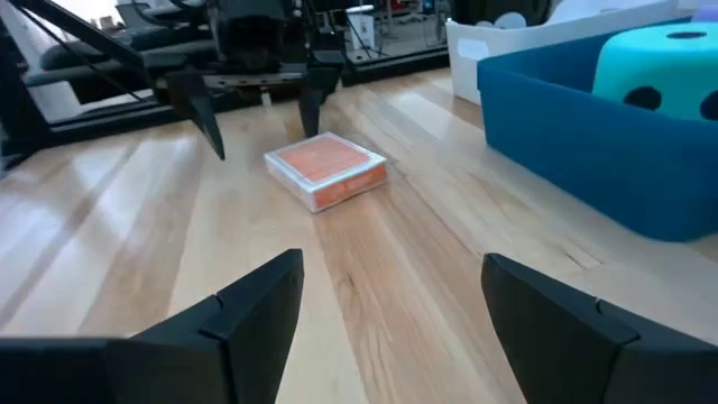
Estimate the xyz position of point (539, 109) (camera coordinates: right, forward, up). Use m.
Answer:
(0.115, 0.233, 0.061)

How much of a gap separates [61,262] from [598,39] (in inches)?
17.97

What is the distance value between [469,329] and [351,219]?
4.37 inches

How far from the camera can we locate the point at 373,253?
212 mm

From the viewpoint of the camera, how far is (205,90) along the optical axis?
31.8cm

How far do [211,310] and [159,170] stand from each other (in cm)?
35.4

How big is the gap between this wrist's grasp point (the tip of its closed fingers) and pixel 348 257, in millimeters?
104

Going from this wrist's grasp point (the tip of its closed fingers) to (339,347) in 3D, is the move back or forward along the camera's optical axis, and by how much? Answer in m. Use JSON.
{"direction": "forward", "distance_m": 0.051}

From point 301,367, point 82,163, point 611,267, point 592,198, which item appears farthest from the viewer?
point 82,163

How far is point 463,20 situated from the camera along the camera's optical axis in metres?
0.487

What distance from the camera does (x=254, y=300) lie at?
0.239 feet

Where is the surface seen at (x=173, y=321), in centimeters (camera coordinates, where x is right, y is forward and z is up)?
(-3.3, 6.4, -2.1)

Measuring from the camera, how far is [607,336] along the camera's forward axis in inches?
2.38

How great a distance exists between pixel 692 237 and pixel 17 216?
48.9 cm

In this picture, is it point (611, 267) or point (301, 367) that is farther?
point (611, 267)

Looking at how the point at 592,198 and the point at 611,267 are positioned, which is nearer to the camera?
the point at 611,267

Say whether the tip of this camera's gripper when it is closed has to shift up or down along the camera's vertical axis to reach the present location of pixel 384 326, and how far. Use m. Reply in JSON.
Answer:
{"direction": "down", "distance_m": 0.037}

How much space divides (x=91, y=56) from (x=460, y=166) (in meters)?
0.691

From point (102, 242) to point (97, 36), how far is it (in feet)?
1.064

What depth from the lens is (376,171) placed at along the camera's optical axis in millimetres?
271

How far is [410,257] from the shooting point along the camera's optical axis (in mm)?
204

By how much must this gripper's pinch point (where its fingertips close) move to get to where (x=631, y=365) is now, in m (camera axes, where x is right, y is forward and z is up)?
(0.031, -0.054, -0.006)

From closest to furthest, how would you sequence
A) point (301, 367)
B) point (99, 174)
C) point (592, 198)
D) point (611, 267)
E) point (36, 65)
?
point (301, 367)
point (611, 267)
point (592, 198)
point (99, 174)
point (36, 65)

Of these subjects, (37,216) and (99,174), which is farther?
(99,174)

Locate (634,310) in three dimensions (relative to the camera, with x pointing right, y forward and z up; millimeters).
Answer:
(118, 155, -46)

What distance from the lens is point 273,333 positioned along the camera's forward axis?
81mm

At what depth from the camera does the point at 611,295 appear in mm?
163
